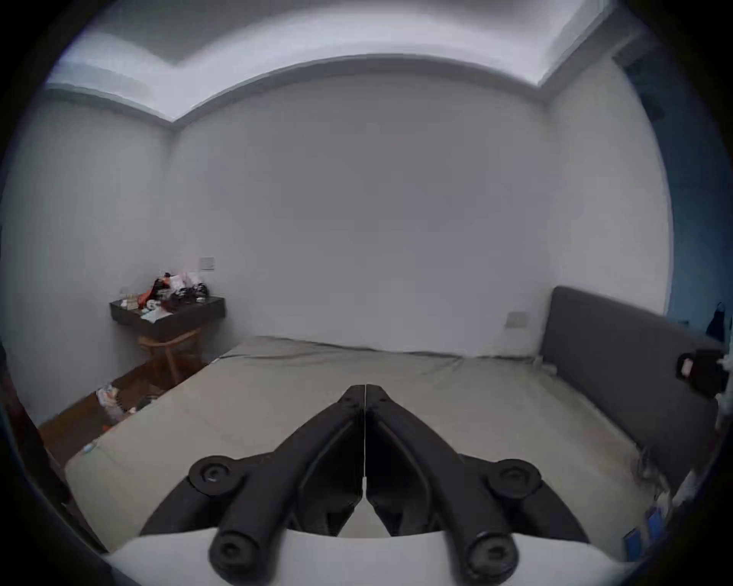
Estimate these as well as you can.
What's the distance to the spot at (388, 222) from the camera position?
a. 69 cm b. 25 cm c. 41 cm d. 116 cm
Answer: d
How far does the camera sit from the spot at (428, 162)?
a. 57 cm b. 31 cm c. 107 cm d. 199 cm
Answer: c
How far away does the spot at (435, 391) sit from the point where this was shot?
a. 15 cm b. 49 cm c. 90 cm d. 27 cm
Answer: c
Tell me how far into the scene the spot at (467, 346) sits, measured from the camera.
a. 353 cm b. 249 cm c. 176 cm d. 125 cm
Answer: d
